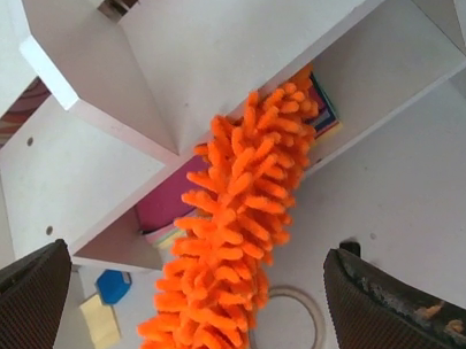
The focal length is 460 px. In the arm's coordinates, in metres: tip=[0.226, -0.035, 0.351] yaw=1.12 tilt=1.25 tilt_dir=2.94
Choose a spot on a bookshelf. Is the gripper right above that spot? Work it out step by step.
Bookshelf: at (234, 17)
Spot straight below the gripper: (424, 309)
Offset right in the picture ≈ -0.043 m
Offset up in the picture ≈ 0.173 m
Picture right, in the arm's axes = (cos(yaw), sin(yaw)) = (cos(1.12), sin(1.12)) = (0.436, 0.900)
Picture up, in the arm's axes = (-sin(yaw), cos(yaw)) = (-0.900, 0.436)
Move = offset right × picture right + offset up × picture up = -0.043 × (0.436, 0.900) + 0.173 × (-0.900, 0.436) = (-0.174, 0.037) m
Goal = tip + move = (0.226, -0.035) + (-0.174, 0.037) = (0.052, 0.002) m
Length of the move = √((-0.174)² + 0.037²) = 0.178 m
Lined up (within 0.02 m)? 0.178 ≥ 0.02, so no
